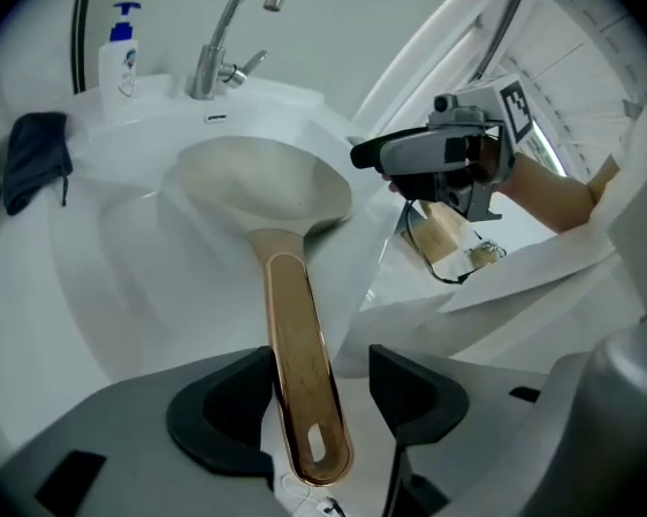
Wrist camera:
Q: Could you estimate how far pixel [168, 335] is from the camera?
A: roughly 15.5cm
Q: Guess how far pixel [180, 226] is from the lens.
A: roughly 22.9cm
Q: What is the distance between pixel [168, 335] and pixel [260, 357], measured point to point?
A: roughly 18.6cm
Q: Pixel [268, 265] and pixel [197, 126]: which one is nearer to the camera?
A: pixel [268, 265]
Q: Would pixel [228, 121] be more than 12cm from the camera in this shot? Return a boolean.
A: true
Q: Does pixel [394, 188] appear deeper in the image than pixel [260, 357]? Return a boolean.
A: true
